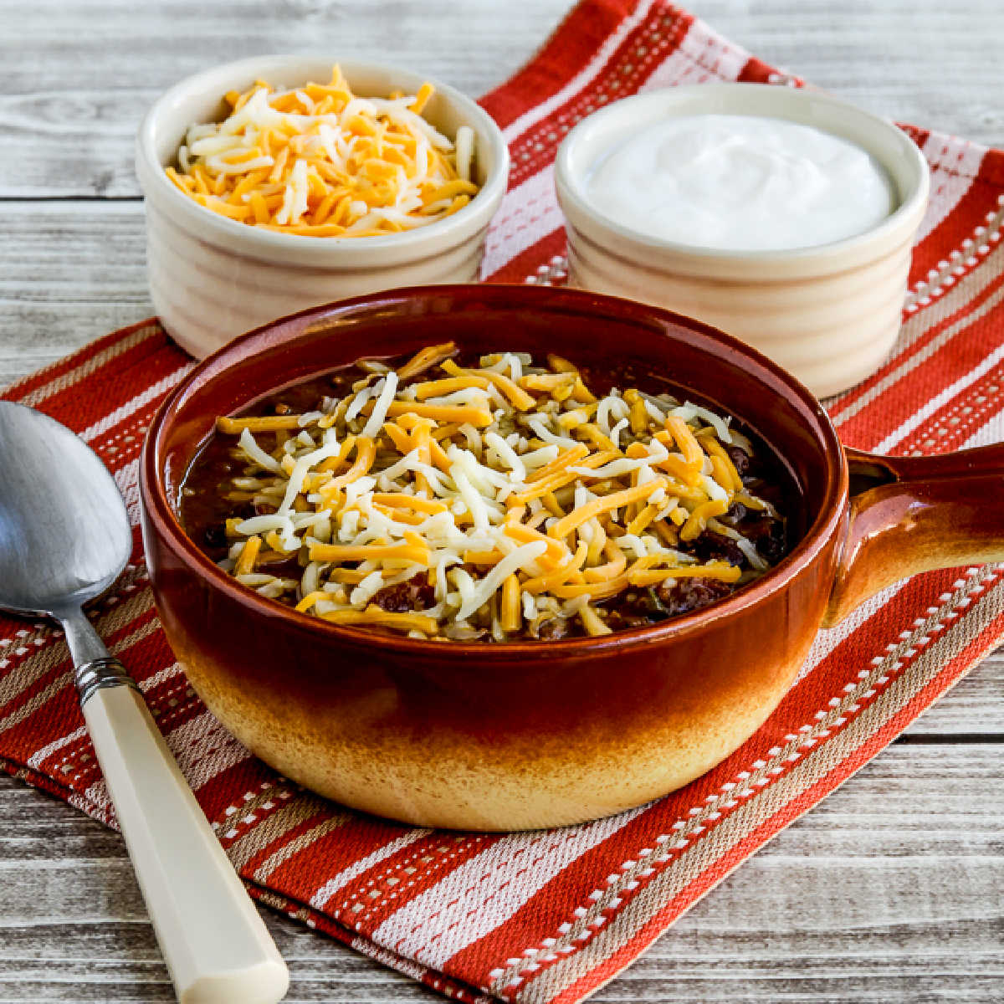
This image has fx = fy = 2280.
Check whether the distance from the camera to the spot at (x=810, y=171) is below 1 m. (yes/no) yes
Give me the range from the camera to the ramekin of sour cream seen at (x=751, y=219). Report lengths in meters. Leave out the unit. 0.536
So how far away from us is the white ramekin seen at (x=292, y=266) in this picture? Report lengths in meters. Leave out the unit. 0.519
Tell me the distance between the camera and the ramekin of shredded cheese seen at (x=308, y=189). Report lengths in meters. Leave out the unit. 0.539
